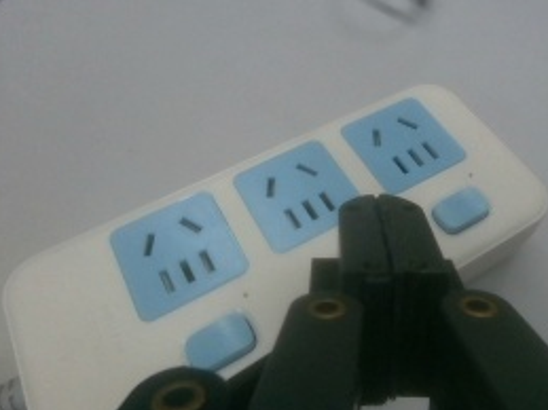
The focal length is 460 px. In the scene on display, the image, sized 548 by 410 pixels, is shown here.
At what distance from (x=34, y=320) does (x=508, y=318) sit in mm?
127

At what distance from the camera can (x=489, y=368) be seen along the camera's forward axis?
55mm

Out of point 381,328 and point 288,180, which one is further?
point 288,180

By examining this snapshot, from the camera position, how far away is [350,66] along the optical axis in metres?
0.223

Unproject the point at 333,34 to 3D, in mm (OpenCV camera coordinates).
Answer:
(31, -89, 236)

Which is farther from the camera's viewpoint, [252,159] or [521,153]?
[521,153]

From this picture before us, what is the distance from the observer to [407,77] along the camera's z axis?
0.711ft

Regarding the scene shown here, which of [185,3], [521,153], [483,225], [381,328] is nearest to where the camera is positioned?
[381,328]

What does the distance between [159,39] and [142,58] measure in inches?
0.60

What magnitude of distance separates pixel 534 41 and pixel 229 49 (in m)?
0.157

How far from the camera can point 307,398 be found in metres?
0.054

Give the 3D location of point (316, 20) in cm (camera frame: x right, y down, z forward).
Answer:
(2.3, -9.9, 24.3)

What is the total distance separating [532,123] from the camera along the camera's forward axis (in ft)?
0.640

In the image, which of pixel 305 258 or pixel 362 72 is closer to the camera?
pixel 305 258

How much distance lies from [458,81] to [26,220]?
19.7cm

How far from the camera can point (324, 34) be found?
237 millimetres

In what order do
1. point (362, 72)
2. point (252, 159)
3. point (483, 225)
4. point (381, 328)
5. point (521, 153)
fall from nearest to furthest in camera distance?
point (381, 328) < point (483, 225) < point (252, 159) < point (521, 153) < point (362, 72)

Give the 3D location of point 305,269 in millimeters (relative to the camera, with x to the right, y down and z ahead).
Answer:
(10, 19, 138)

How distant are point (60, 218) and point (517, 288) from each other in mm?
176

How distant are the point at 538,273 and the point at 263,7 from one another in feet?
0.631

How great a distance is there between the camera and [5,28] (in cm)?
25.8

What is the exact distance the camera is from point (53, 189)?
20.1 cm

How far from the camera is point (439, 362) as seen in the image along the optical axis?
2.79 inches
